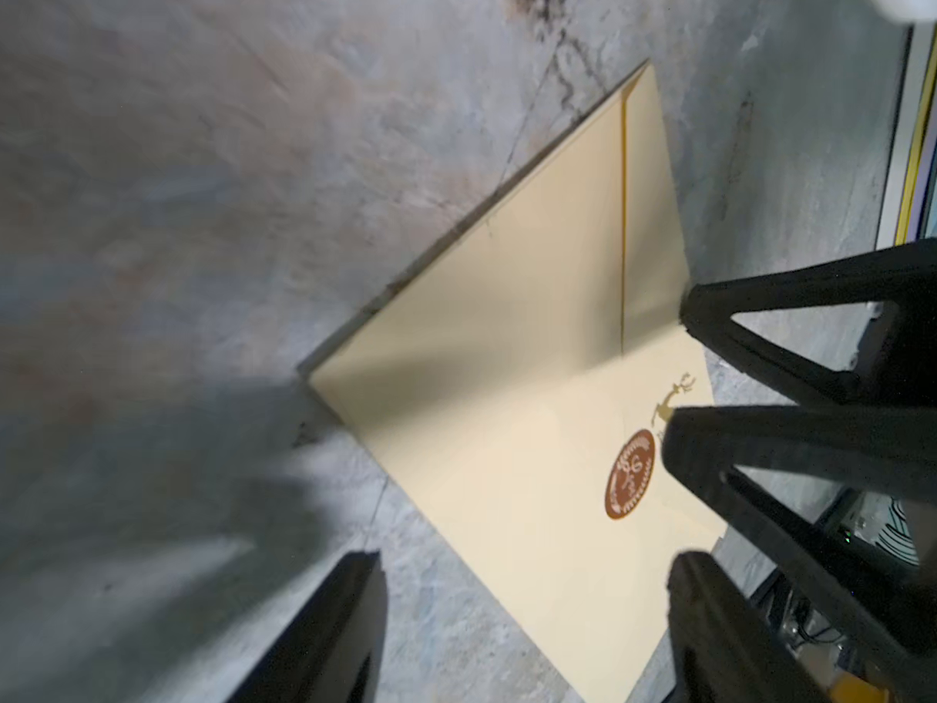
is it lined up with the envelope at x=508, y=387 within 2 cm or not
Yes
i need the depth for the envelope at x=508, y=387
(in cm)
~12.7 cm
